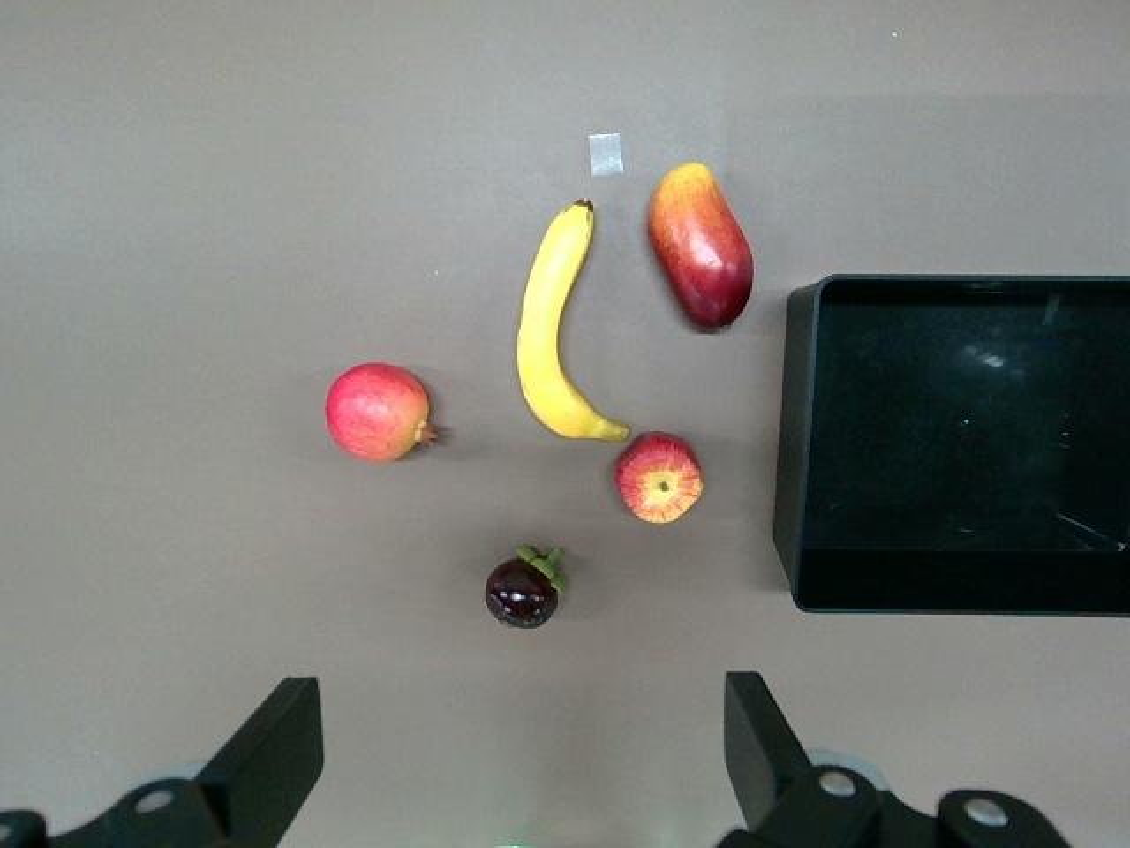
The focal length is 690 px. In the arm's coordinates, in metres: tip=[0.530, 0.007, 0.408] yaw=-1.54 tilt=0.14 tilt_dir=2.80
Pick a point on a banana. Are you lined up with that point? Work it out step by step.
Banana: pixel (551, 329)
Spot straight below the gripper: (583, 401)
Error right in the picture ≈ -0.023 m
Error up in the picture ≈ 0.059 m
Picture right, in the arm's axes = (cos(yaw), sin(yaw)) = (cos(-1.54), sin(-1.54)) = (0.031, -1.000)
Picture up, in the arm's axes = (-sin(yaw), cos(yaw)) = (1.000, 0.031)
Move = error right · picture right + error up · picture up = -0.023 · (0.031, -1.000) + 0.059 · (1.000, 0.031) = (0.058, 0.025) m
New position = tip + move = (0.530, 0.007) + (0.058, 0.025) = (0.588, 0.032) m
Distance to move = √(0.058² + 0.025²) = 0.063 m
Lined up (within 0.02 m)? 0.063 ≥ 0.02, so no
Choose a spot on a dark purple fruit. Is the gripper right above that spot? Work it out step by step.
Dark purple fruit: pixel (521, 589)
Spot straight below the gripper: (583, 401)
Error right in the picture ≈ -0.051 m
Error up in the picture ≈ -0.149 m
Picture right, in the arm's axes = (cos(yaw), sin(yaw)) = (cos(-1.54), sin(-1.54)) = (0.031, -1.000)
Picture up, in the arm's axes = (-sin(yaw), cos(yaw)) = (1.000, 0.031)
Move = error right · picture right + error up · picture up = -0.051 · (0.031, -1.000) + (-0.149) · (1.000, 0.031) = (-0.151, 0.046) m
New position = tip + move = (0.530, 0.007) + (-0.151, 0.046) = (0.379, 0.053) m
Distance to move = √((-0.151)² + 0.046²) = 0.158 m
Lined up (within 0.02 m)? 0.158 ≥ 0.02, so no
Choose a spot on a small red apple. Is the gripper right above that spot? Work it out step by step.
Small red apple: pixel (659, 477)
Spot straight below the gripper: (583, 401)
Error right in the picture ≈ 0.058 m
Error up in the picture ≈ -0.053 m
Picture right, in the arm's axes = (cos(yaw), sin(yaw)) = (cos(-1.54), sin(-1.54)) = (0.031, -1.000)
Picture up, in the arm's axes = (-sin(yaw), cos(yaw)) = (1.000, 0.031)
Move = error right · picture right + error up · picture up = 0.058 · (0.031, -1.000) + (-0.053) · (1.000, 0.031) = (-0.051, -0.060) m
New position = tip + move = (0.530, 0.007) + (-0.051, -0.060) = (0.479, -0.053) m
Distance to move = √((-0.051)² + (-0.060)²) = 0.079 m
Lined up (within 0.02 m)? 0.079 ≥ 0.02, so no
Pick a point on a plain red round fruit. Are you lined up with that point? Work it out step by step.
Plain red round fruit: pixel (376, 410)
Spot straight below the gripper: (583, 401)
Error right in the picture ≈ -0.153 m
Error up in the picture ≈ 0.003 m
Picture right, in the arm's axes = (cos(yaw), sin(yaw)) = (cos(-1.54), sin(-1.54)) = (0.031, -1.000)
Picture up, in the arm's axes = (-sin(yaw), cos(yaw)) = (1.000, 0.031)
Move = error right · picture right + error up · picture up = -0.153 · (0.031, -1.000) + 0.003 · (1.000, 0.031) = (-0.002, 0.153) m
New position = tip + move = (0.530, 0.007) + (-0.002, 0.153) = (0.528, 0.160) m
Distance to move = √((-0.002)² + 0.153²) = 0.153 m
Lined up (within 0.02 m)? 0.153 ≥ 0.02, so no
